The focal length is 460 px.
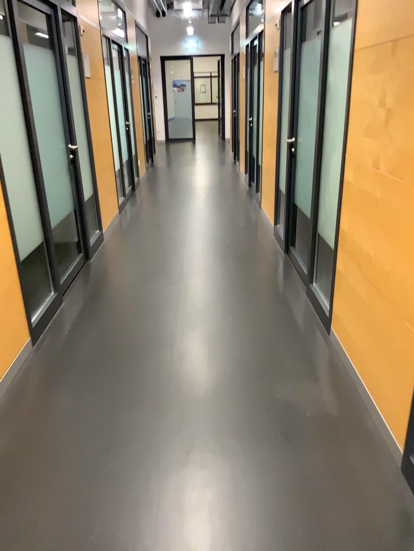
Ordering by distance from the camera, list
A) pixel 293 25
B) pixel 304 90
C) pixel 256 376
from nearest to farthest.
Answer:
pixel 256 376 → pixel 304 90 → pixel 293 25

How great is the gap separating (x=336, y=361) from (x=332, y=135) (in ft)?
4.20

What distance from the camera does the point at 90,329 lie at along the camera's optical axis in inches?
118

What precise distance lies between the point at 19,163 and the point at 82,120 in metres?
1.81

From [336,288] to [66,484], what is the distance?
1.70m

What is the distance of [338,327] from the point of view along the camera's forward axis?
2.62 metres

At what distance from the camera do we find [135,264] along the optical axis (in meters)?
4.07

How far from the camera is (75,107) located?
163 inches

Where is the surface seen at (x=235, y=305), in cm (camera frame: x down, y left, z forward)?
(26, -21, 325)

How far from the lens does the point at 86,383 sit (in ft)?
7.92

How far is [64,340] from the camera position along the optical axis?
9.36 feet

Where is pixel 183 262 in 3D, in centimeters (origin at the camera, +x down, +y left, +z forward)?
(-6, 20, 408)

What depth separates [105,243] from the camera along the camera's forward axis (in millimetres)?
4645

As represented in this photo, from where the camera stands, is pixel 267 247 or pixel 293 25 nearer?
pixel 293 25

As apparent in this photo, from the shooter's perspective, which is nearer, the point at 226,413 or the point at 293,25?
the point at 226,413

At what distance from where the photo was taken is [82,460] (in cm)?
190

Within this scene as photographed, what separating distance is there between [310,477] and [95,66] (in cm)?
423

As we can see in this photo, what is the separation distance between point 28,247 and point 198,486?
5.38 feet

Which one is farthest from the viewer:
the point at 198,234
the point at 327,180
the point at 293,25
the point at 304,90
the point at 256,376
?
the point at 198,234

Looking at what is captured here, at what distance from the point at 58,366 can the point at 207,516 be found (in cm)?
130

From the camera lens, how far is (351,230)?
7.62 ft

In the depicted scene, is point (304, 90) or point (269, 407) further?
point (304, 90)

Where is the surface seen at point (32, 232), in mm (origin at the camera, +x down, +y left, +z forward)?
(-217, 1015, 2680)
